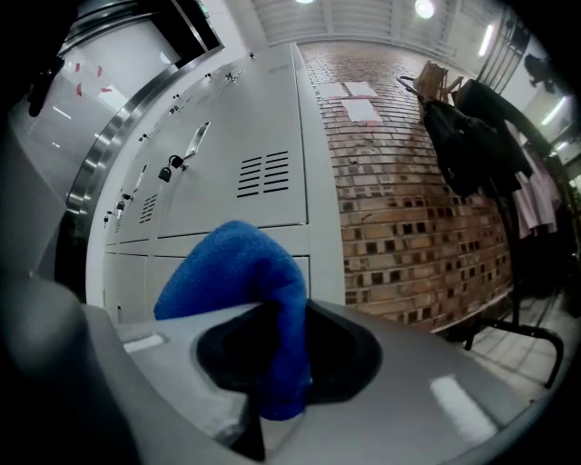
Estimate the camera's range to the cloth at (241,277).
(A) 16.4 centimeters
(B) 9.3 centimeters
(B)
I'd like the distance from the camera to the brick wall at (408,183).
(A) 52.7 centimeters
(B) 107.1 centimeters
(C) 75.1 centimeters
(A)
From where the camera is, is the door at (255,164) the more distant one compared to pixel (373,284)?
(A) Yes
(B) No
(B)
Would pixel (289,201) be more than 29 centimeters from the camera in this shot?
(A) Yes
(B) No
(B)
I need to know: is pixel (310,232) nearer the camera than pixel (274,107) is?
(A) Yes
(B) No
(A)
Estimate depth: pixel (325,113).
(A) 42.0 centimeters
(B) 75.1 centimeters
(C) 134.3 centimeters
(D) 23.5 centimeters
(B)
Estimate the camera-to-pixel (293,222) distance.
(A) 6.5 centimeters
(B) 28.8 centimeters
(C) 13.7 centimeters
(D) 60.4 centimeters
(C)
